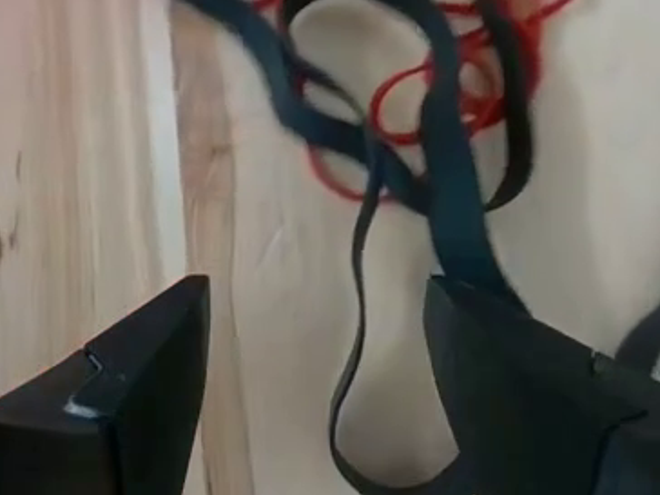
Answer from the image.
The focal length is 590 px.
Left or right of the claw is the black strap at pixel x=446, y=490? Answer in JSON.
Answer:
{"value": "right"}
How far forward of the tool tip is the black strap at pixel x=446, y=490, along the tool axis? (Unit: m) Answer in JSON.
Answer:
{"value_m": 0.022}
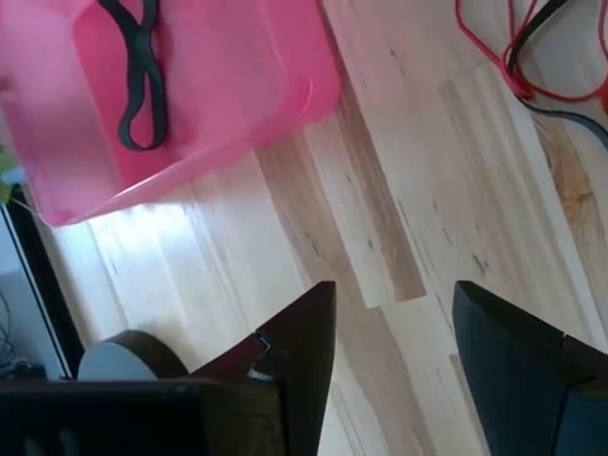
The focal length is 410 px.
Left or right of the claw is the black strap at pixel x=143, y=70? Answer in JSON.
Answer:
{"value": "left"}
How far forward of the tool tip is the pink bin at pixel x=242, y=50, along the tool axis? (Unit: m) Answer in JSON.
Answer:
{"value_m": 0.206}
